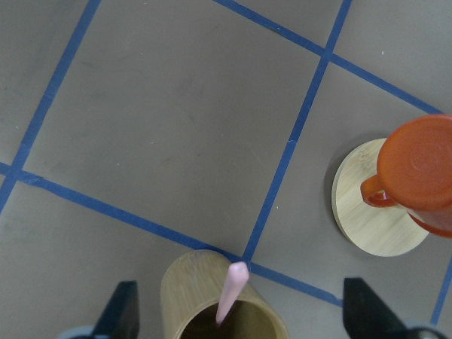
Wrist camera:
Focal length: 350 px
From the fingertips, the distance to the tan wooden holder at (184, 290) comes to 11 cm.
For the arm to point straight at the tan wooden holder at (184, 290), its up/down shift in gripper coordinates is 5 cm down.
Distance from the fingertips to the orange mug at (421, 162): 15 cm.
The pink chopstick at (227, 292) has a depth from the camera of 17 cm.
